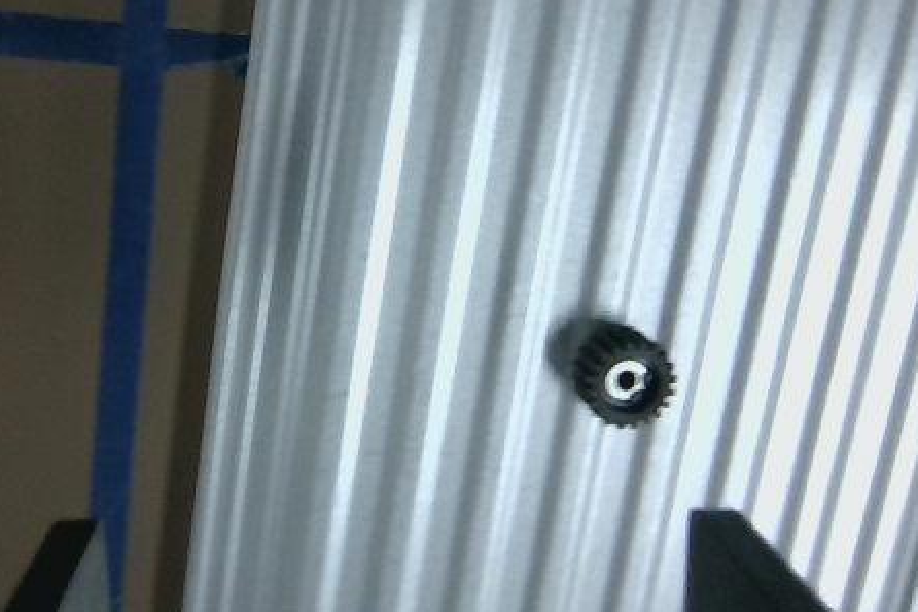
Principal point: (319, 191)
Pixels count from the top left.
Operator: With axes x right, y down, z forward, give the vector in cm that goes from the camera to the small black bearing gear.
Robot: (7.0, 4.0, 22.0)
